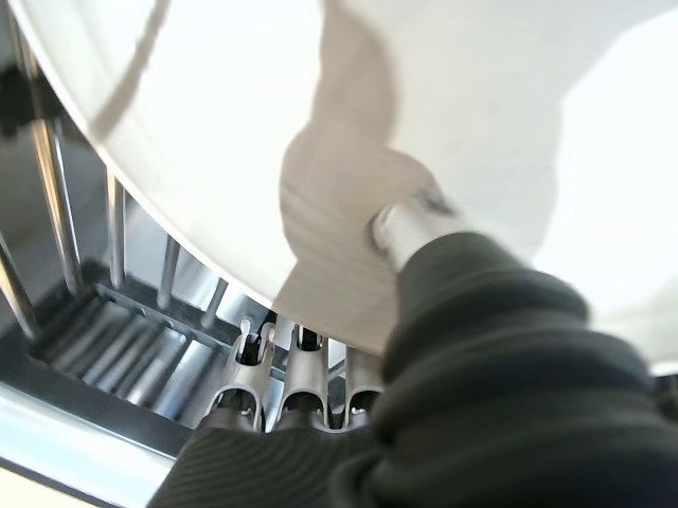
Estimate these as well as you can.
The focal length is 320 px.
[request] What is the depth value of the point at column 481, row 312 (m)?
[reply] 0.053 m
